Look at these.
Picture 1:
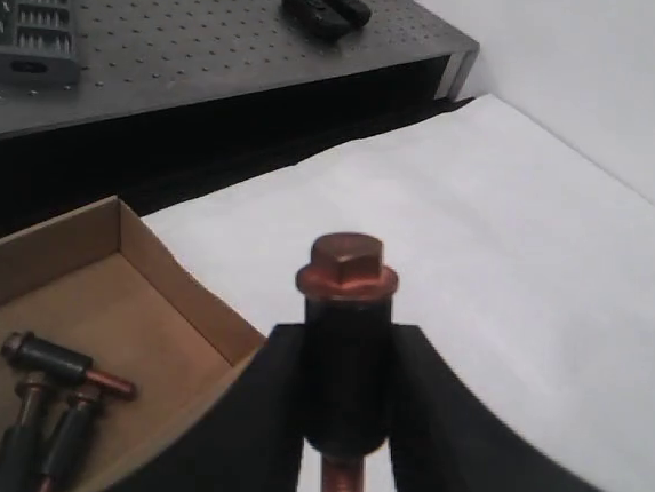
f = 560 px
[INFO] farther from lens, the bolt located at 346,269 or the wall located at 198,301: The wall.
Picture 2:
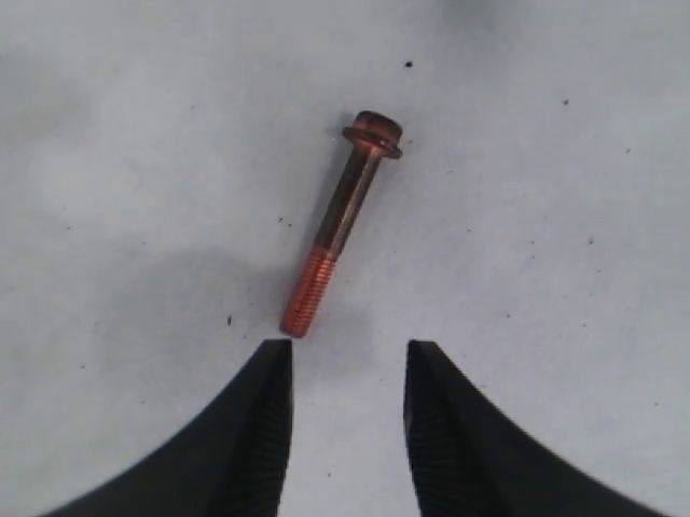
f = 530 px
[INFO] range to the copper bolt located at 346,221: 17 centimeters.
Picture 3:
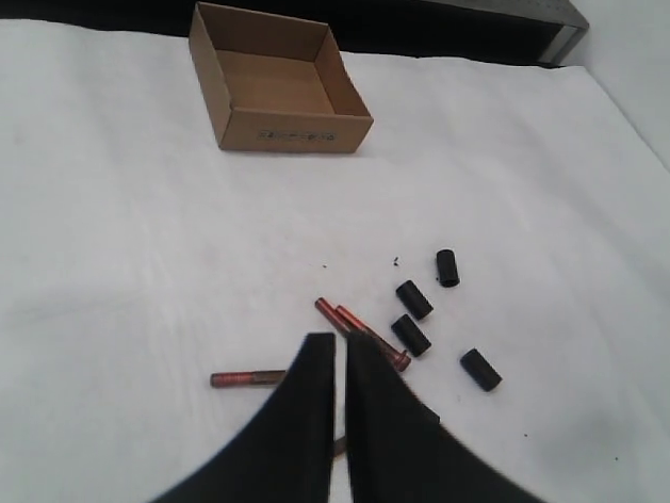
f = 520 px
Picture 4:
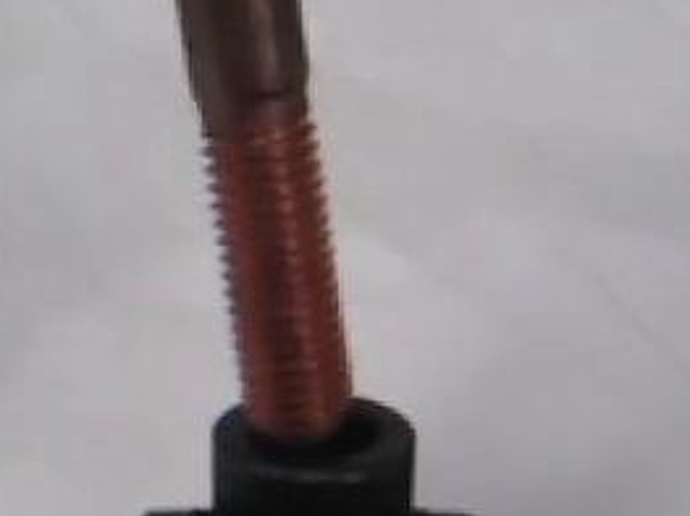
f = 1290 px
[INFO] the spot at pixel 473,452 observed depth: 36 centimeters.
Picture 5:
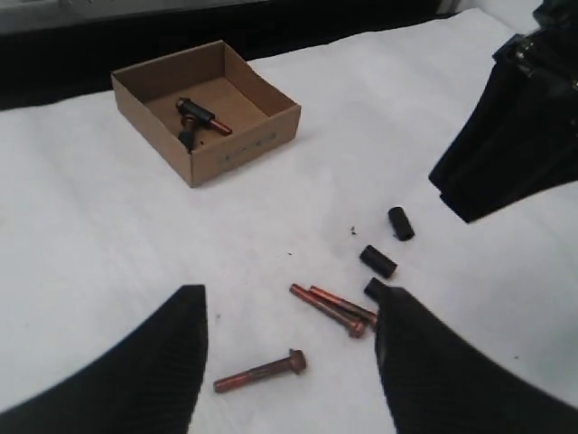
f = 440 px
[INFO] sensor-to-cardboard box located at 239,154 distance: 48 centimeters.
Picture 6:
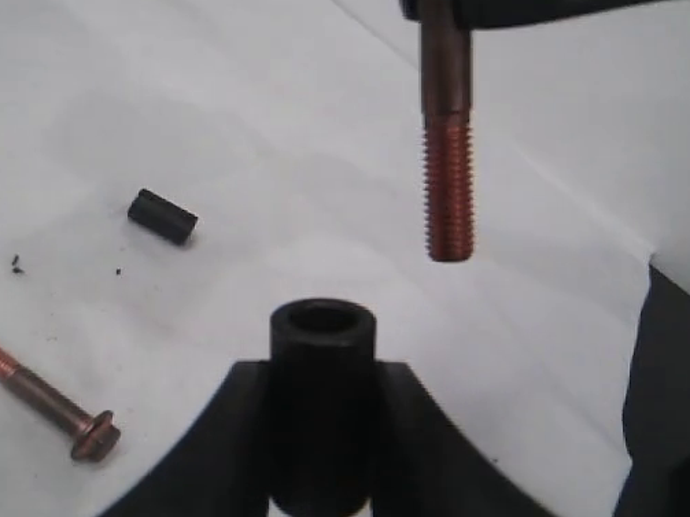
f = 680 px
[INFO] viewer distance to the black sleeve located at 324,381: 10 centimeters.
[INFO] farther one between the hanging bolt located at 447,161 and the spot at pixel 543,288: The spot at pixel 543,288.
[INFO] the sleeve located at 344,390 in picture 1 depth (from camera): 11 centimeters.
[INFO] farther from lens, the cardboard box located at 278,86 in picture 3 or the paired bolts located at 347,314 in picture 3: The cardboard box.
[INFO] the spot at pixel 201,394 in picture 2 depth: 17 centimeters.
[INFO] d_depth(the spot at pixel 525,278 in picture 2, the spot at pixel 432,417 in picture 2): 9 centimeters.
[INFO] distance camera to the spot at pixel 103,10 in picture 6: 49 centimeters.
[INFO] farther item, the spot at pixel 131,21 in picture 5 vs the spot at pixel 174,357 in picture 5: The spot at pixel 131,21 in picture 5.
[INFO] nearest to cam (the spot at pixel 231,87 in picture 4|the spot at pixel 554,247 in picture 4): The spot at pixel 231,87 in picture 4.
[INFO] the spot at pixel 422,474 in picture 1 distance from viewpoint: 8 centimeters.
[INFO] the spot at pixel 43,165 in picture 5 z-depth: 45 centimeters.
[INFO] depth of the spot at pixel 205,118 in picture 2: 17 centimeters.
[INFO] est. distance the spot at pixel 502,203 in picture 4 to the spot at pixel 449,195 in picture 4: 2 centimeters.
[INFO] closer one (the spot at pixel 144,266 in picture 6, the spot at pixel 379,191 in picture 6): The spot at pixel 144,266 in picture 6.
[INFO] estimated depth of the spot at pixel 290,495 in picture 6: 11 centimeters.
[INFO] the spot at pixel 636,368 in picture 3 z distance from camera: 53 centimeters.
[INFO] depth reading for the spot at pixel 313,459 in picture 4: 10 centimeters.
